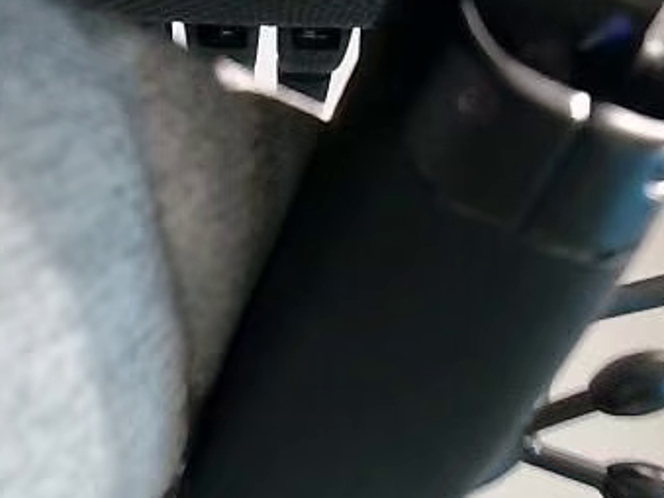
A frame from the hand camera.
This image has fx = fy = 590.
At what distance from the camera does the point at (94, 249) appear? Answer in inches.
2.3 in
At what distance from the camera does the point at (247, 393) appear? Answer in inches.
2.9 in
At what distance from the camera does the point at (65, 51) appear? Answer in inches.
2.3 in
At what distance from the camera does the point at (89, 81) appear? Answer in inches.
2.4 in
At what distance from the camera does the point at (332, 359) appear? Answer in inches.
2.8 in
